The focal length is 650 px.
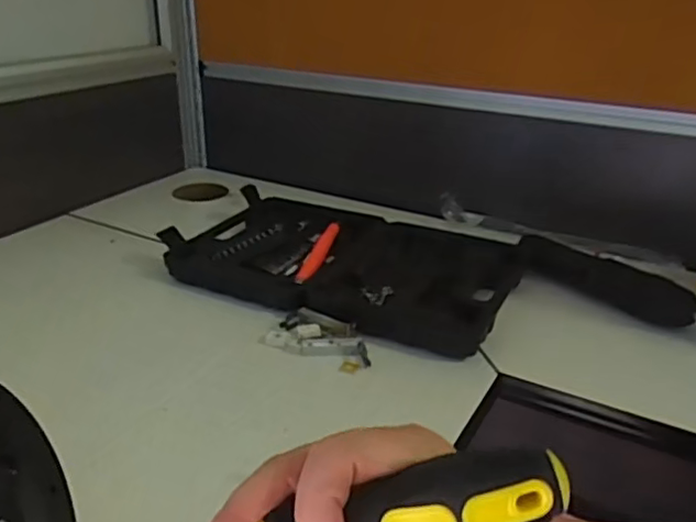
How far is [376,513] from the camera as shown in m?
0.214

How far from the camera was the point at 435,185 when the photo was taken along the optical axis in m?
0.855

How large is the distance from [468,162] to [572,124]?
0.418 feet

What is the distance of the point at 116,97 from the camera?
0.836m

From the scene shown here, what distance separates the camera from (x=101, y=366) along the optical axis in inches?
21.03

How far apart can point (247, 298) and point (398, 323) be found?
157 mm

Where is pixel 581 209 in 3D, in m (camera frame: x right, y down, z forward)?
(0.266, -0.059, 0.744)

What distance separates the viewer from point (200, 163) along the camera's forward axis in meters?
1.019

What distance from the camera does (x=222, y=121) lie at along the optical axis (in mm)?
956

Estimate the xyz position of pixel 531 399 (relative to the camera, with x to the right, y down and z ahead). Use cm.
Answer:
(14.8, 11.2, 52.5)

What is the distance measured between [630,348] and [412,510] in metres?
0.453

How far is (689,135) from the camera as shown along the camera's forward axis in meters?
0.663

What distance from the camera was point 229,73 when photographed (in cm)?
89.9

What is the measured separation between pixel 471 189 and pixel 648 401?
313mm

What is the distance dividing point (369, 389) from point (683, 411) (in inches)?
12.09

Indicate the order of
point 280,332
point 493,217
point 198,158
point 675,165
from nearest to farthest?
1. point 280,332
2. point 675,165
3. point 493,217
4. point 198,158

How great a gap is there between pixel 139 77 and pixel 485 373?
1.985 feet

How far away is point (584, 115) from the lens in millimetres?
701

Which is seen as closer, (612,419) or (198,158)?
(612,419)

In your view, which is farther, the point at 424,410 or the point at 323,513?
the point at 424,410

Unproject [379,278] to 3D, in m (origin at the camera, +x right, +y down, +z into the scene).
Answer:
(0.033, 0.018, 0.671)

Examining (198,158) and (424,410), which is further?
(198,158)

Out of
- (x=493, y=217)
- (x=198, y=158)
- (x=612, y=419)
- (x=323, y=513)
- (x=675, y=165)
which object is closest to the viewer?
(x=323, y=513)
